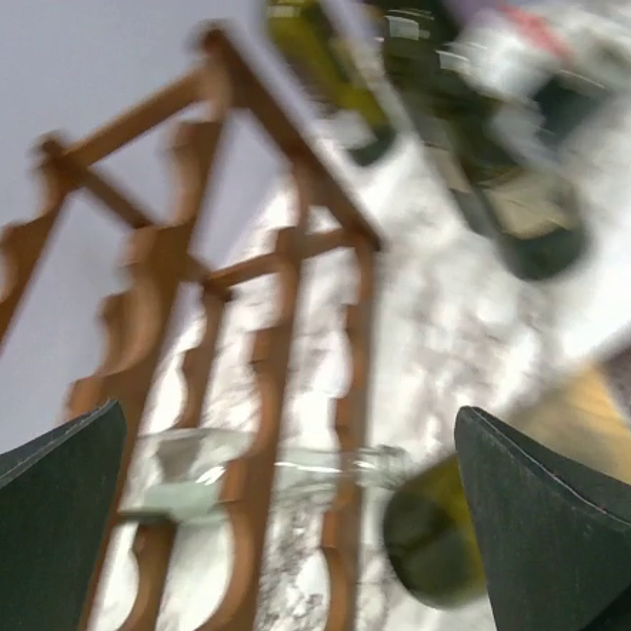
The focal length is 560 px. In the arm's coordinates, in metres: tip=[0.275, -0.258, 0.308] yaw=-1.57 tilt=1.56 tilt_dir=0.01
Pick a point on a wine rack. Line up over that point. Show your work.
Wine rack: at (221, 82)
Spot straight below the gripper: (465, 566)
Gap right in the image ≈ -0.083 m
Gap up in the image ≈ 0.323 m
Image right, in the arm's axes = (cos(yaw), sin(yaw)) = (cos(-1.57), sin(-1.57)) = (0.001, -1.000)
Image up, in the arm's axes = (-sin(yaw), cos(yaw)) = (1.000, 0.001)
Move = gap right · image right + gap up · image up = -0.083 · (0.001, -1.000) + 0.323 · (1.000, 0.001) = (0.323, 0.083) m
Target = tip + move = (0.275, -0.258) + (0.323, 0.083) = (0.598, -0.175) m
Distance to move = √(0.323² + 0.083²) = 0.333 m
Lined up already (within 0.02 m)? 0.333 ≥ 0.02, so no
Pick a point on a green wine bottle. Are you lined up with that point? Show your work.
Green wine bottle: at (524, 207)
Spot straight below the gripper: (465, 566)
Gap right in the image ≈ 0.073 m
Gap up in the image ≈ 0.246 m
Image right, in the arm's axes = (cos(yaw), sin(yaw)) = (cos(-1.57), sin(-1.57)) = (0.001, -1.000)
Image up, in the arm's axes = (-sin(yaw), cos(yaw)) = (1.000, 0.001)
Move = gap right · image right + gap up · image up = 0.073 · (0.001, -1.000) + 0.246 · (1.000, 0.001) = (0.246, -0.073) m
Target = tip + move = (0.275, -0.258) + (0.246, -0.073) = (0.521, -0.331) m
Distance to move = √(0.246² + (-0.073)²) = 0.257 m
Lined up (within 0.02 m)? 0.257 ≥ 0.02, so no
